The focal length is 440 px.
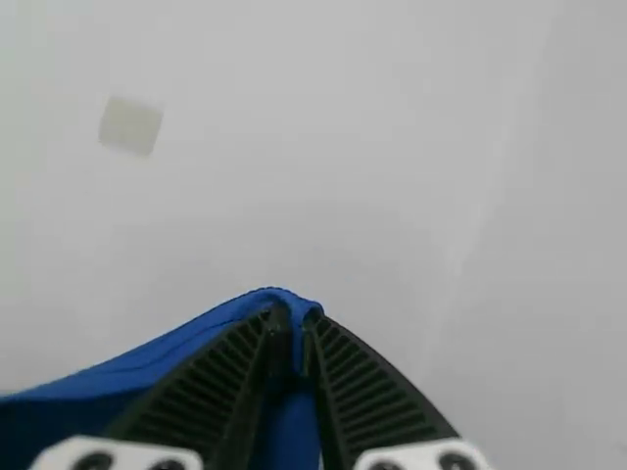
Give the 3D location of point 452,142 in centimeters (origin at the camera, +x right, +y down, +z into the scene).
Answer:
(18.5, -13.4, 63.5)

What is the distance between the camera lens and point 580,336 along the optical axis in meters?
0.56

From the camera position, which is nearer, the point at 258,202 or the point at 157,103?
the point at 157,103

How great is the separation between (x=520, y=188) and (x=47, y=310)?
2.059ft

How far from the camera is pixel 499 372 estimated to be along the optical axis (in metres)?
0.62

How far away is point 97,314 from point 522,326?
55.4 centimetres

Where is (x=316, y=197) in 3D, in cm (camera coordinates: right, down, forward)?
(-0.8, -5.2, 59.4)

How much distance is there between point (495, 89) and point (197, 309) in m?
0.51

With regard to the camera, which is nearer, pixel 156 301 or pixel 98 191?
pixel 98 191

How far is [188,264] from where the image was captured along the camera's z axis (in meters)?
0.56

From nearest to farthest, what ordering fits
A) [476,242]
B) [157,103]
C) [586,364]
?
[157,103] < [586,364] < [476,242]

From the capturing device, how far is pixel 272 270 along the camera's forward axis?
0.61 meters

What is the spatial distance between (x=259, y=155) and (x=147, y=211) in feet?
0.49

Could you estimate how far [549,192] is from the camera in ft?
1.95

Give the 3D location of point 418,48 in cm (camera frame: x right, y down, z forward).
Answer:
(12.6, -24.6, 58.1)

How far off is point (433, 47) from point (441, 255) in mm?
299

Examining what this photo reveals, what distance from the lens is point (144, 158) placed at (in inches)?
20.18

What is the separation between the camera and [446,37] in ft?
1.92

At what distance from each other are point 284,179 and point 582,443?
0.51 meters

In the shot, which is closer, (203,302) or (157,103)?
(157,103)

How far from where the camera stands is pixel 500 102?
63.3cm

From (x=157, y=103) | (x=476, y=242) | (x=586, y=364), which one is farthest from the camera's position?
(x=476, y=242)

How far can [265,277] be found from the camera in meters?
0.61
